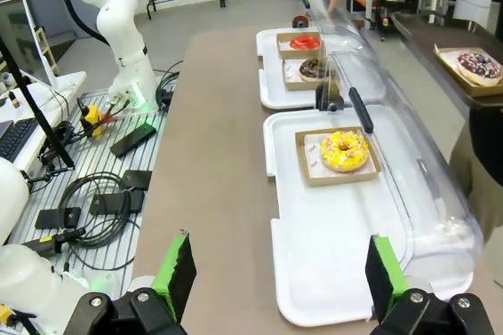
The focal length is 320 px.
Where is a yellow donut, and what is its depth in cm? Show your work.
Pixel: (345, 152)
Edges: (321, 151), (368, 151)
Apparent size = 368 - 321 = 47 px
Actual size ~ 9.1 cm
Distance = focal length * actual size / apparent size = 320 * 9.1 / 47 = 62.0 cm
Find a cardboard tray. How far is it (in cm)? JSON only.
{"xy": [370, 170], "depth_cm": 58.4}
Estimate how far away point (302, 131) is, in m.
0.689
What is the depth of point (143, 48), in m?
0.983
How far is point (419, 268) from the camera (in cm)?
33.3
